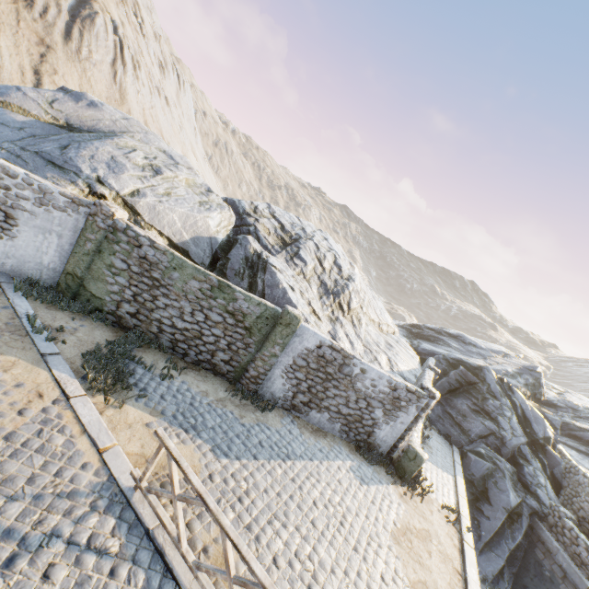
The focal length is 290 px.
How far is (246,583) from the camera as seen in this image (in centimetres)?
416

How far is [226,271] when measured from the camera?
11750 mm

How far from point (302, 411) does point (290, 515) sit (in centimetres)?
387

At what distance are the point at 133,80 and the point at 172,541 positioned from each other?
4177cm

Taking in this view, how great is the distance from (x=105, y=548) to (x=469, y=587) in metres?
8.87

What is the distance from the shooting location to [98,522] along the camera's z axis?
462 cm

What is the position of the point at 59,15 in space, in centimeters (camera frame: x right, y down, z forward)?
(-2035, -2417, 2548)

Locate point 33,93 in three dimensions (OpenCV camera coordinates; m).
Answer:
(-10.26, -7.91, 11.58)

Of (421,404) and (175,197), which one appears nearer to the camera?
(421,404)

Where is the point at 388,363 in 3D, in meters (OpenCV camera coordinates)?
(5.12, 3.77, 15.98)

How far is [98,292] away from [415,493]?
40.9 feet

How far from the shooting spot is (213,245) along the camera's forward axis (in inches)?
494

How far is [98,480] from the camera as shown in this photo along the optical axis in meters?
5.14

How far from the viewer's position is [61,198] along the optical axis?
8.22 m

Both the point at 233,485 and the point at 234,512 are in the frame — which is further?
the point at 233,485

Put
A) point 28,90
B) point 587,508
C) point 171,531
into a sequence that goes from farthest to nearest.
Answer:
1. point 587,508
2. point 28,90
3. point 171,531

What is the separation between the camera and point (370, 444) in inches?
431

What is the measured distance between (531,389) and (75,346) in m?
29.6

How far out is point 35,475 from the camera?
4.71 m

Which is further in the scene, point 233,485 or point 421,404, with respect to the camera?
point 421,404

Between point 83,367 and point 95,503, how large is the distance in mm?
3258

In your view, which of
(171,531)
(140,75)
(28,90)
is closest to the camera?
(171,531)

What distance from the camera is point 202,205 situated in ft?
41.3
